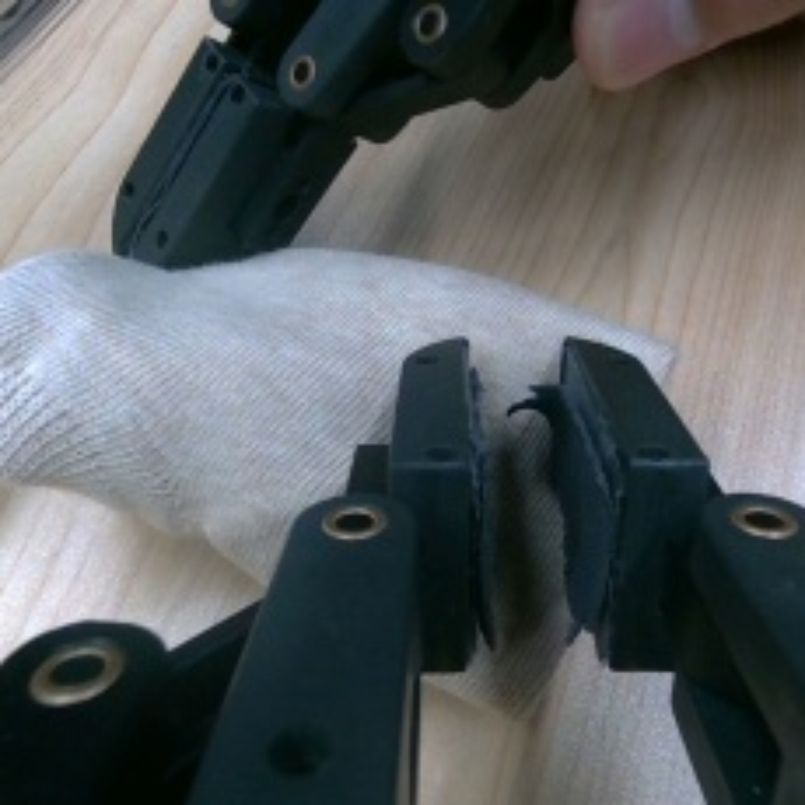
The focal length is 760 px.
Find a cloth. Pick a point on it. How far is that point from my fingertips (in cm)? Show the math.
Where the fingertips would meet: pixel (530, 433), depth ~ 11.2 cm
Cloth: pixel (176, 393), depth ~ 8.9 cm
Forward = object depth - fingertip depth = 8.9 - 11.2 = -2.3 cm
Right of the fingertips ~ -4.4 cm
Down from the fingertips ~ -0.5 cm
Distance = sqrt(forward**2 + right**2 + down**2) = sqrt((-2.3)**2 + (-4.4)**2 + (-0.5)**2) = 5.0 cm
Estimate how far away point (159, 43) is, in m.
0.19
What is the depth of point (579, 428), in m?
0.09
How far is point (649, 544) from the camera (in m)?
0.07
